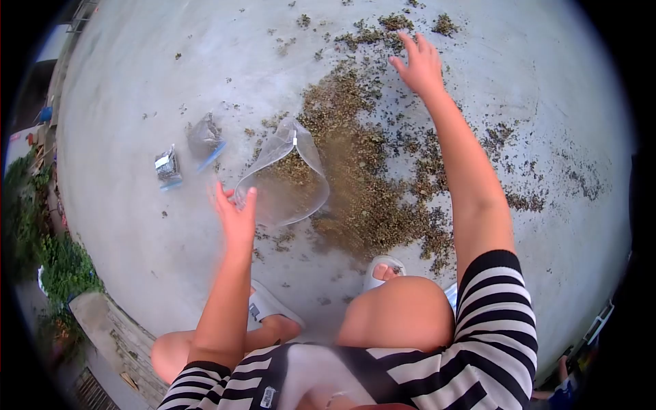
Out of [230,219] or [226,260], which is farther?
[230,219]

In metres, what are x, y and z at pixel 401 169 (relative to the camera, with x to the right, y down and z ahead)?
(0.188, -0.081, 0.489)

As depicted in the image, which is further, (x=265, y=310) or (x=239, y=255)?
(x=265, y=310)

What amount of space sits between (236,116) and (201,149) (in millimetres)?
139

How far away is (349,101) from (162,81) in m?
0.721

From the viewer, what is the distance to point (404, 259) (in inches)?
21.51

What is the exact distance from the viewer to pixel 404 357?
5.72 inches

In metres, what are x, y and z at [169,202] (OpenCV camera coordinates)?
(-0.589, -0.002, 0.639)

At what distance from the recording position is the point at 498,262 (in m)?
0.171

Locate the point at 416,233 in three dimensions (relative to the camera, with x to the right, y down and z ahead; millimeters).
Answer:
(243, 80, 519)

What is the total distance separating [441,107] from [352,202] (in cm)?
29.9

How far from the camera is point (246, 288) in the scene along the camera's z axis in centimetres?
34.3

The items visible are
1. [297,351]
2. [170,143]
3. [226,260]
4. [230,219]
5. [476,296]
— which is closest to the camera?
[476,296]

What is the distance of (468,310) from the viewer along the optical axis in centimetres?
16.6

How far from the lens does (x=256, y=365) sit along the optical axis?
0.197m

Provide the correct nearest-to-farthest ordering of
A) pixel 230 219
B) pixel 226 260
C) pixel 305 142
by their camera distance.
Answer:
pixel 226 260 → pixel 230 219 → pixel 305 142

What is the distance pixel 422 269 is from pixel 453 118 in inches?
17.18

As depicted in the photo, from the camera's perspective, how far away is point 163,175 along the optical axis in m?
0.541

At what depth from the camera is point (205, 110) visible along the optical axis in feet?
1.736

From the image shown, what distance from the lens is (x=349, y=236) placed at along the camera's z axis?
53.0 cm

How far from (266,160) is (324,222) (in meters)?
0.221

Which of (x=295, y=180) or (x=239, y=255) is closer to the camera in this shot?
(x=239, y=255)

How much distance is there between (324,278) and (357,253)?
0.143m
